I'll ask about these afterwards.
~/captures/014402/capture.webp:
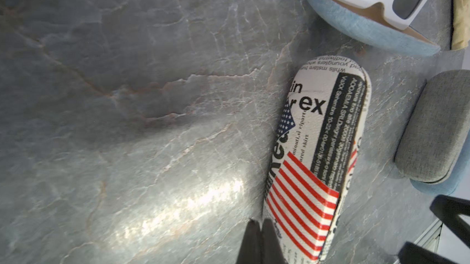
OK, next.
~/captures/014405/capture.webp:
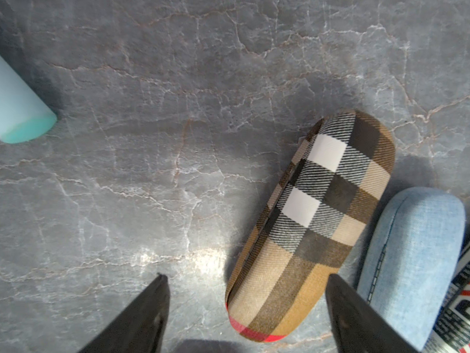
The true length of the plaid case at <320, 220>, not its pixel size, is 0.15 m.
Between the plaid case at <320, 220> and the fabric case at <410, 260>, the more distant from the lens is the fabric case.
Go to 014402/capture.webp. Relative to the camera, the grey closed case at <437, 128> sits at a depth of 0.25 m.
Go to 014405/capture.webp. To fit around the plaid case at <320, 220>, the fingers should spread 0.06 m.
